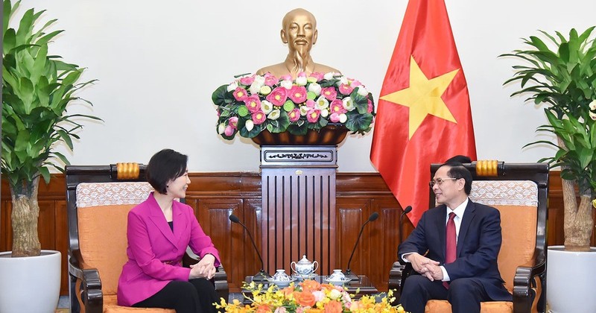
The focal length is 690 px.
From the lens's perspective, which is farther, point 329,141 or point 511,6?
point 511,6

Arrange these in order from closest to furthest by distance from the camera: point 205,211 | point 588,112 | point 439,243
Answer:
point 439,243 < point 588,112 < point 205,211

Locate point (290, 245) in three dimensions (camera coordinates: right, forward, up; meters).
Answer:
(-0.04, 3.72, -0.48)

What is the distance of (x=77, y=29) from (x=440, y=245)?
313 cm

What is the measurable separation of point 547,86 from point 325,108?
160 cm

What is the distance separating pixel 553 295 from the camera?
416cm

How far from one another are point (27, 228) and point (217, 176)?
1381 mm

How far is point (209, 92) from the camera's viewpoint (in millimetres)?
5047

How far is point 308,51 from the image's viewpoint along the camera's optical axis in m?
4.18

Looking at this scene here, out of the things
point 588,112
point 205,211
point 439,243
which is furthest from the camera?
point 205,211

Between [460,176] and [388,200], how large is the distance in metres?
1.63

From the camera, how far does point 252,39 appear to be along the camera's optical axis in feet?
16.6

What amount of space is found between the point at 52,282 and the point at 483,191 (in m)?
2.47

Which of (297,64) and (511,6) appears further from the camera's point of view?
(511,6)

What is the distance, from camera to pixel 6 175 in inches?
155

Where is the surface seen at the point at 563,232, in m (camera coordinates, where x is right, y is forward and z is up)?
(1.94, 5.00, -0.56)

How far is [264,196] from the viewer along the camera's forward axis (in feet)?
12.1

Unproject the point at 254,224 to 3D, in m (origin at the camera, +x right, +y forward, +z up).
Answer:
(-0.31, 4.90, -0.49)

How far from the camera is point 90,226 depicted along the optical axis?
3.28 metres

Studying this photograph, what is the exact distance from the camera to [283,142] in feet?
12.0

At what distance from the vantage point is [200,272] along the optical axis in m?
2.99

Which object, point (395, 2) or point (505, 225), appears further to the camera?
point (395, 2)

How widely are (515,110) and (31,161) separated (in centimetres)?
340
